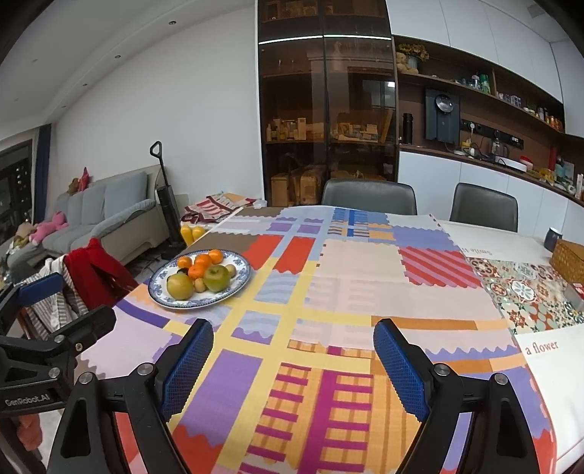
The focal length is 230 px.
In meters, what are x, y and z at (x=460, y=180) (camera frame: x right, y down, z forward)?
(0.956, -0.345, 1.062)

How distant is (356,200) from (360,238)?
0.292 meters

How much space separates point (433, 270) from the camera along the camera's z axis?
44.4cm

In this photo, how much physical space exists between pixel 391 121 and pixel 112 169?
2919mm

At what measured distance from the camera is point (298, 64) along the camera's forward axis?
45.76 inches

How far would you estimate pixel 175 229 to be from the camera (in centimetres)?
199.3

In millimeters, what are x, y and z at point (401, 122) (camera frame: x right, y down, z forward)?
(716, -769, 1296)

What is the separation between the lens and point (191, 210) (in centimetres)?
158.9

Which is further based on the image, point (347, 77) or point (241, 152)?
point (241, 152)

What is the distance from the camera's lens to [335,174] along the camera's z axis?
139.6cm

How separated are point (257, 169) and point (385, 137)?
100.0 cm

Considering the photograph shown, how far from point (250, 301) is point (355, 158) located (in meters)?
1.229

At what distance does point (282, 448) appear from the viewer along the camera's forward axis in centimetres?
16.0

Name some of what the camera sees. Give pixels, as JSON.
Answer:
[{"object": "white cloth", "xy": [541, 347]}]

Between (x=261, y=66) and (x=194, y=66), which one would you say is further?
(x=194, y=66)

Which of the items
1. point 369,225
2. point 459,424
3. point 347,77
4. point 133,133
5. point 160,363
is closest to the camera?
point 160,363

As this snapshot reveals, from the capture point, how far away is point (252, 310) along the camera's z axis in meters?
0.361

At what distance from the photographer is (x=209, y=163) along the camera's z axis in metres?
1.858
